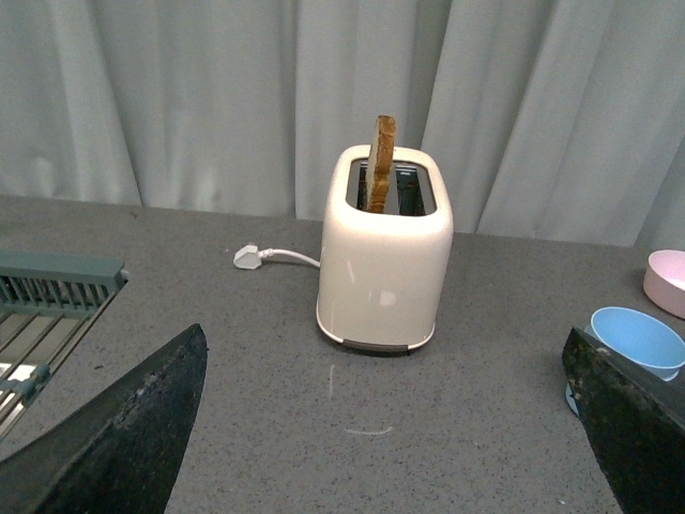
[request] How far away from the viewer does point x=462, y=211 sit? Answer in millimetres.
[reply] 703 mm
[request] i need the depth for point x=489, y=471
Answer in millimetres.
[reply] 375 mm
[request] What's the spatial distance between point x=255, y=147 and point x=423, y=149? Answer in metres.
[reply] 0.261 m
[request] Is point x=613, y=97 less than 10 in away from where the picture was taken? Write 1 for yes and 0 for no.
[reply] 0
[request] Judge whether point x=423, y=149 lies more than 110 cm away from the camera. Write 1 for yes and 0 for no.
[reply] 0
